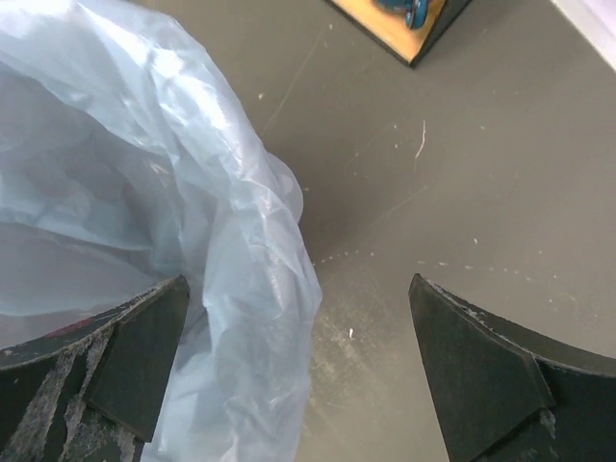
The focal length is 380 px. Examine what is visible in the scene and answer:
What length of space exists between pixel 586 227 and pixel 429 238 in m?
0.165

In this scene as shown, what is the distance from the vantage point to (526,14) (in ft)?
1.308

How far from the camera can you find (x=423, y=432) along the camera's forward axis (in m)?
0.399

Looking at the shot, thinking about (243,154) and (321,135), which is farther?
(321,135)

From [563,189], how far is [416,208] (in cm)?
15.7

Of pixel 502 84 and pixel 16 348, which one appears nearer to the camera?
pixel 16 348

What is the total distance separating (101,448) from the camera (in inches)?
3.40

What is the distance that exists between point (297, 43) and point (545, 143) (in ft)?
0.937

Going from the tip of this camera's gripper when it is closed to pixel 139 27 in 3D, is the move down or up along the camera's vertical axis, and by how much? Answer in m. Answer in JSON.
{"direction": "up", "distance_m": 0.095}

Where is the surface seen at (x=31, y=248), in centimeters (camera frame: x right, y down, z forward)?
(-18.4, 1.0, 24.8)

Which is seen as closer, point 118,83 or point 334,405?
point 118,83

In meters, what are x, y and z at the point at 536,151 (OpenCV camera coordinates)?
(0.243, -0.088, 0.396)

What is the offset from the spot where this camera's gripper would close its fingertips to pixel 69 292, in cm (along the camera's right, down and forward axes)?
(-17.0, 2.2, 12.3)

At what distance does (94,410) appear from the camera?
8.4cm

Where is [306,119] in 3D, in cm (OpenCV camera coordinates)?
(-0.2, -12.4, 40.7)

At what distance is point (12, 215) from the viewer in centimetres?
23.0

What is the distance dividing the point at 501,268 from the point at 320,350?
0.212 meters

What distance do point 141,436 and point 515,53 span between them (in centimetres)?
47.0

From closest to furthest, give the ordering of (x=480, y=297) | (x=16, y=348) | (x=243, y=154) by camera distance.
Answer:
(x=16, y=348)
(x=243, y=154)
(x=480, y=297)

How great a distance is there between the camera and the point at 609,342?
15.37 inches

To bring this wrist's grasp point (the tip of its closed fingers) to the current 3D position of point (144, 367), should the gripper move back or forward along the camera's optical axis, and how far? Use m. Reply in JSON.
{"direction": "back", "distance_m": 0.040}

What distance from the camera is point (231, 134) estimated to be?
0.445 ft

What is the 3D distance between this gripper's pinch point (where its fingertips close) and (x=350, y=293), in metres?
0.263

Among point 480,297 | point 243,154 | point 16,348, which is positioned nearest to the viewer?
point 16,348

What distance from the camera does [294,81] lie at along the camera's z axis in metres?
0.408

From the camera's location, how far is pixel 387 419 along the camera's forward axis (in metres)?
0.401

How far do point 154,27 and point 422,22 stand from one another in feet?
0.954
